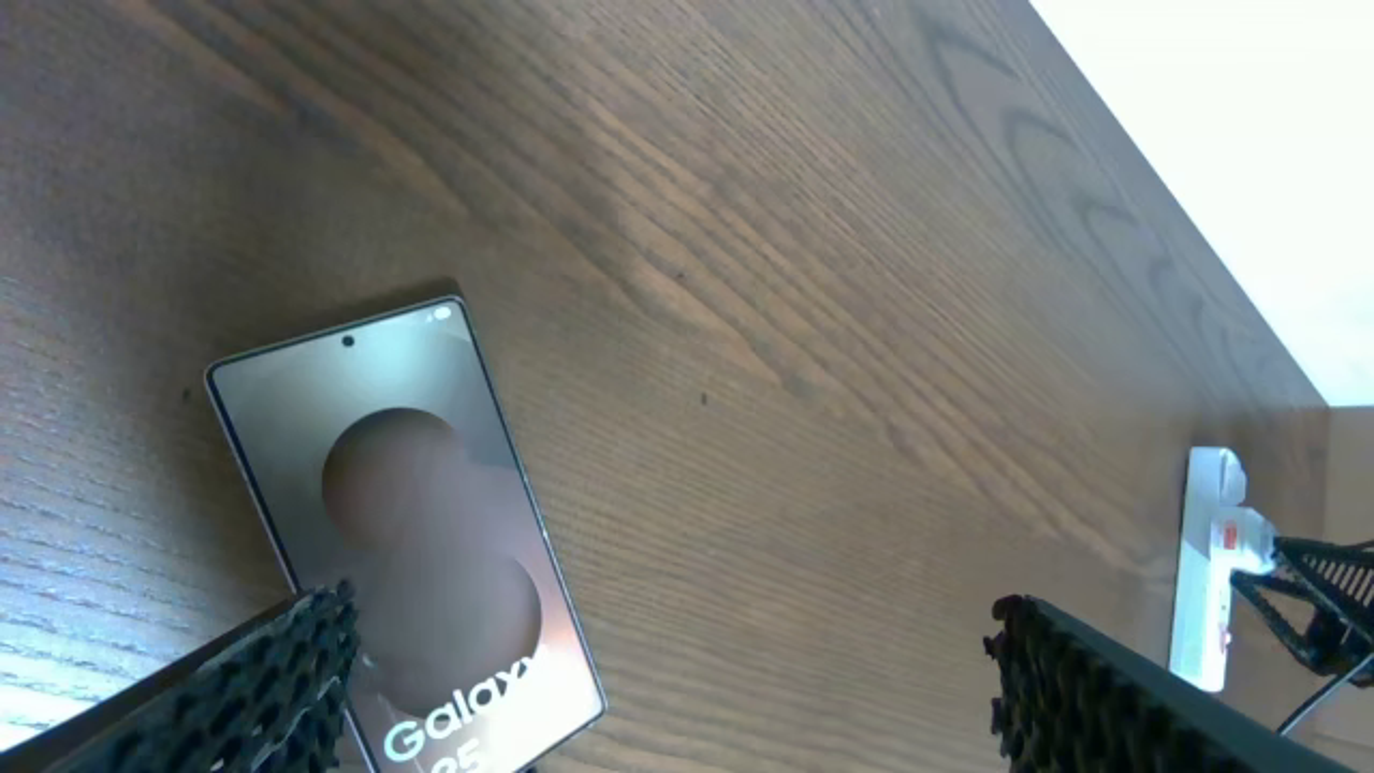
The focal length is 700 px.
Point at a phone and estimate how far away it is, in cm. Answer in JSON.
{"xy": [359, 411], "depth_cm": 21.4}
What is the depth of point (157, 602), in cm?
19.0
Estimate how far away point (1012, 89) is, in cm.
47.3
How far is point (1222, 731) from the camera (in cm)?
6.0
